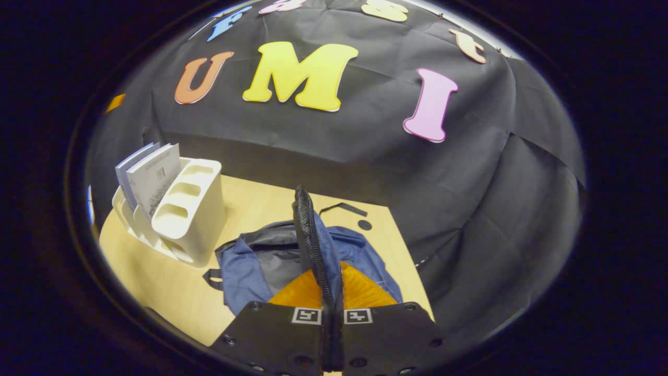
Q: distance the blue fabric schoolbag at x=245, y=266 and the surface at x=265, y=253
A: 2.6 inches
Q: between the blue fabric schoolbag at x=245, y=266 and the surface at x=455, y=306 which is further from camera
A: the surface at x=455, y=306
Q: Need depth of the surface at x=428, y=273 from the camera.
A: 30.8 inches
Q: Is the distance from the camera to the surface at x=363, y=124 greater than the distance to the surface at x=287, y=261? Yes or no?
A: yes
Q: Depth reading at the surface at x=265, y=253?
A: 14.6 inches
